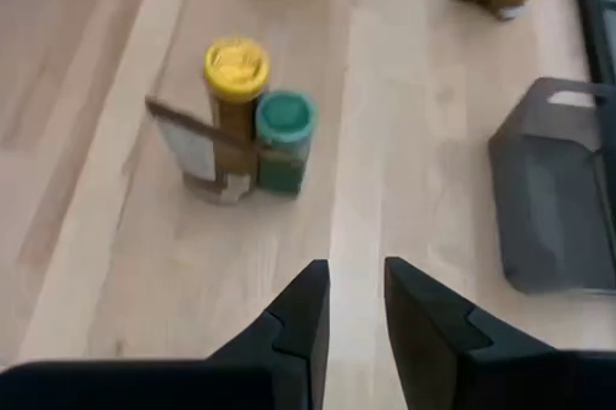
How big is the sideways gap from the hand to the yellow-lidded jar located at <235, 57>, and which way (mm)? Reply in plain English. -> Roughly 68 mm left for the yellow-lidded jar located at <235, 57>.
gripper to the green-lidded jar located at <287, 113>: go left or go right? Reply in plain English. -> For the green-lidded jar located at <287, 113>, it's left.
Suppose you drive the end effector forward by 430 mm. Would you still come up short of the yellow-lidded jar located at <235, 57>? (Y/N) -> N
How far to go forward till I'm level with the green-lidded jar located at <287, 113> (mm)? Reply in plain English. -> It's 193 mm.
